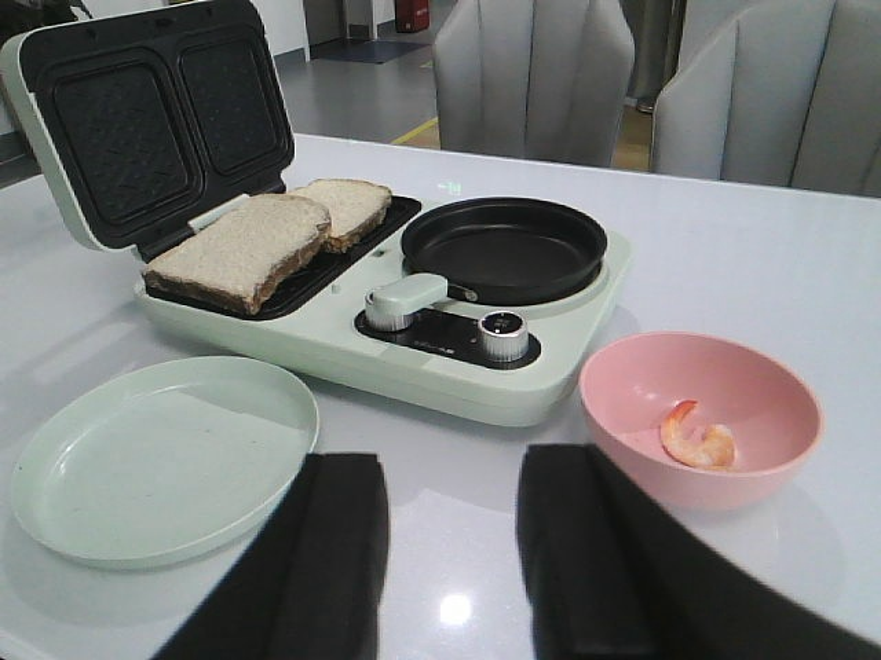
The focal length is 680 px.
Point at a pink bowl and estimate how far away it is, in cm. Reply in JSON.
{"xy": [631, 381], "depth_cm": 45.1}
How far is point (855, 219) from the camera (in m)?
0.74
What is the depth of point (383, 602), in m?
0.35
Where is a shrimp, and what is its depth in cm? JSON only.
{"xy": [713, 453], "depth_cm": 41.8}
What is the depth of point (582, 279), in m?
0.50
